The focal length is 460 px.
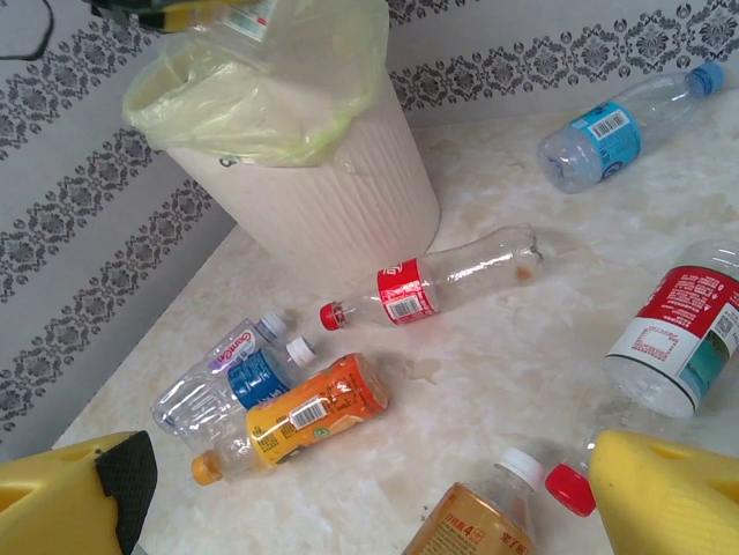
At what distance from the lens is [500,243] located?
1.462ft

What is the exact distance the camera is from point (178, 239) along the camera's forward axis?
845mm

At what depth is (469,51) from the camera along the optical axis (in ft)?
2.050

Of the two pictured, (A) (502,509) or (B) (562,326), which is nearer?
(A) (502,509)

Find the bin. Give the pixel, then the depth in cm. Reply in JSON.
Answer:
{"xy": [329, 202], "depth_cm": 45.2}

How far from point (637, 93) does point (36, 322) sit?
0.865 m

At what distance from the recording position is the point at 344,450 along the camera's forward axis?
1.421ft

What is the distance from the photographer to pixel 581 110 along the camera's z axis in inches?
23.70

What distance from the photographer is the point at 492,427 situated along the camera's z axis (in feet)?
1.256

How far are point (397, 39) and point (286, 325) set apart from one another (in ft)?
1.466

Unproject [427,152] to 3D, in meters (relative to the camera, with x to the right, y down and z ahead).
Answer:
(0.091, -0.204, 0.711)

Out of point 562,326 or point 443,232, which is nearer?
point 562,326

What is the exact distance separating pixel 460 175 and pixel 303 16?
34.2cm

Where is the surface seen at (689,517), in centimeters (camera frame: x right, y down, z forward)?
(4.7, 3.5, 6.7)

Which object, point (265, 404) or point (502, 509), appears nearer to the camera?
point (502, 509)

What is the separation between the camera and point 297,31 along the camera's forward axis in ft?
1.141

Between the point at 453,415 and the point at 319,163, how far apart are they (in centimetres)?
25.9

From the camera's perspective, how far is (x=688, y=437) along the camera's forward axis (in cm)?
31.3
